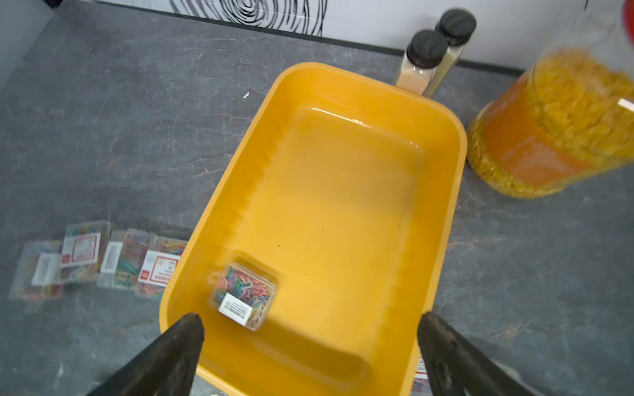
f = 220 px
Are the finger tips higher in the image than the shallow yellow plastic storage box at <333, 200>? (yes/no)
No.
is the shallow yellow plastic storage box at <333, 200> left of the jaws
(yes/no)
No
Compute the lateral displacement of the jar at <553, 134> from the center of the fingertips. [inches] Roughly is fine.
Maybe 9 in to the right.
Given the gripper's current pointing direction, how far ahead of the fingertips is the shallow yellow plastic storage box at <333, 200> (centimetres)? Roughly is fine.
Still 22 cm.
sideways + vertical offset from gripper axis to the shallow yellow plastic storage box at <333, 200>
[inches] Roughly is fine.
Shift 1 in to the right and 2 in down.
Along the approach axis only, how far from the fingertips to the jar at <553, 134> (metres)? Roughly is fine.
0.16 m ahead.
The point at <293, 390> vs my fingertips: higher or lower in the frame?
The point at <293, 390> is lower in the frame.
